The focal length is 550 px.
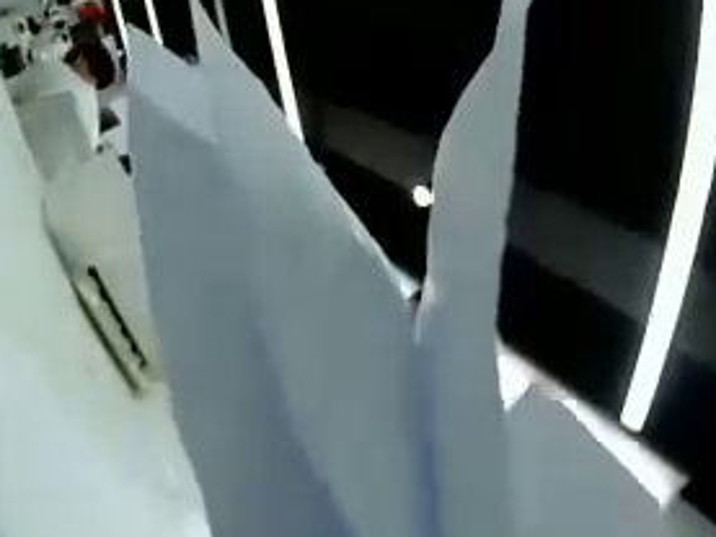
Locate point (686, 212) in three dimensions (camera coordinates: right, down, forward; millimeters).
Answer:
(1261, -244, 1837)

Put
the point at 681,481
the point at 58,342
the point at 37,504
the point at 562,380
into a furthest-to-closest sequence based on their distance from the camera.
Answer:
the point at 562,380, the point at 681,481, the point at 58,342, the point at 37,504

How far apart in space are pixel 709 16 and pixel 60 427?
1947 mm

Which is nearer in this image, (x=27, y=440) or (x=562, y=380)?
(x=27, y=440)

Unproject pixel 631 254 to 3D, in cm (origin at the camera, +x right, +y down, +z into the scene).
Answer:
(142.6, -9.9, 260.4)

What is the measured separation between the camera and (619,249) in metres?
2.67

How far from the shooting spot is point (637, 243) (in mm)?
2548

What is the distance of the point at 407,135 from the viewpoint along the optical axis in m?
3.59

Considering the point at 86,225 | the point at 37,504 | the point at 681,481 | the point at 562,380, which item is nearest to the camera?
the point at 37,504

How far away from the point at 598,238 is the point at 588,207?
0.602 feet

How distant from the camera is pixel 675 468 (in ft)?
9.22

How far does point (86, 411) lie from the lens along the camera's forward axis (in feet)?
1.31

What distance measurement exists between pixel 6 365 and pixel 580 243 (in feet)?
9.82

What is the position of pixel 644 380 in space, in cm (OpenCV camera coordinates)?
(143.6, 54.4, 242.5)

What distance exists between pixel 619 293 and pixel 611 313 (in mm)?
173

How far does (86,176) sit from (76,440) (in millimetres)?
621

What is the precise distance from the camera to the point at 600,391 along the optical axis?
3.22m

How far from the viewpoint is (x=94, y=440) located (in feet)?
1.21

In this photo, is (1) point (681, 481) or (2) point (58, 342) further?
(1) point (681, 481)

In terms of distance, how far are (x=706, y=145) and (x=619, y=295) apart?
132.3 cm

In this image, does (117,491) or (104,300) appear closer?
(117,491)

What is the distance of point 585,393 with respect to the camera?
10.987 feet

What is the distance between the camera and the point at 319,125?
4357 millimetres
